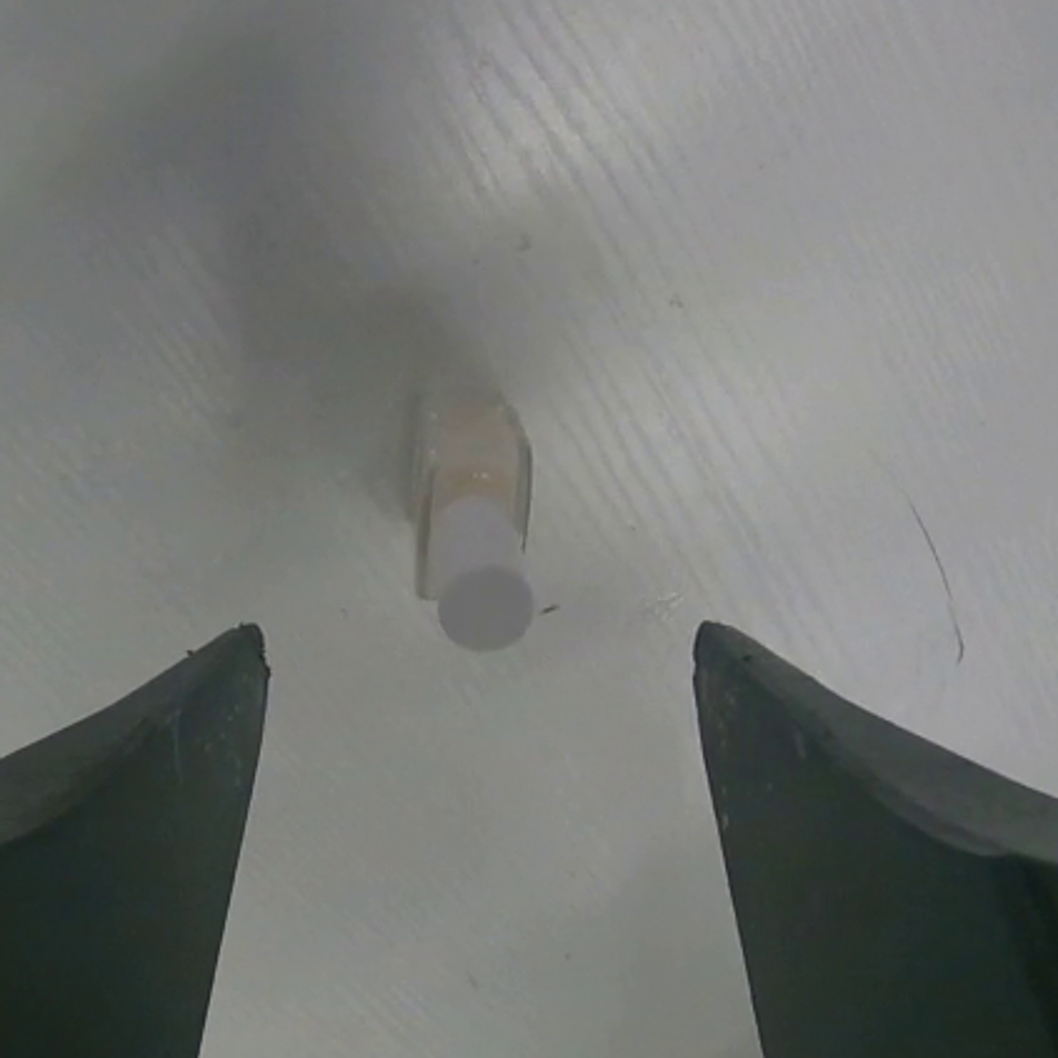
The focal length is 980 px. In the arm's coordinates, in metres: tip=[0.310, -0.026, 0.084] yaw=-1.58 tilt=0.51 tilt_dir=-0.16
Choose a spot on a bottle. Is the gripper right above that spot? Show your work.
Bottle: pixel (471, 458)
Spot straight below the gripper: (475, 623)
Error right in the image ≈ 0.002 m
Error up in the image ≈ 0.015 m
Image right, in the arm's axes = (cos(yaw), sin(yaw)) = (cos(-1.58), sin(-1.58)) = (-0.009, -1.000)
Image up, in the arm's axes = (-sin(yaw), cos(yaw)) = (1.000, -0.009)
Move = error right × image right + error up × image up = 0.002 × (-0.009, -1.000) + 0.015 × (1.000, -0.009) = (0.015, -0.002) m
Target = tip + move = (0.310, -0.026) + (0.015, -0.002) = (0.325, -0.028) m
Distance to move = √(0.015² + (-0.002)²) = 0.015 m
Lined up (within 0.02 m)? 0.015 < 0.02, so yes
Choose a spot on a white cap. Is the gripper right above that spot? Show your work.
White cap: pixel (476, 546)
Spot straight below the gripper: (475, 623)
Error right in the image ≈ 0.001 m
Error up in the image ≈ 0.010 m
Image right, in the arm's axes = (cos(yaw), sin(yaw)) = (cos(-1.58), sin(-1.58)) = (-0.009, -1.000)
Image up, in the arm's axes = (-sin(yaw), cos(yaw)) = (1.000, -0.009)
Move = error right × image right + error up × image up = 0.001 × (-0.009, -1.000) + 0.010 × (1.000, -0.009) = (0.010, -0.001) m
Target = tip + move = (0.310, -0.026) + (0.010, -0.001) = (0.320, -0.027) m
Distance to move = √(0.010² + (-0.001)²) = 0.010 m
Lined up (within 0.02 m)? 0.010 < 0.02, so yes
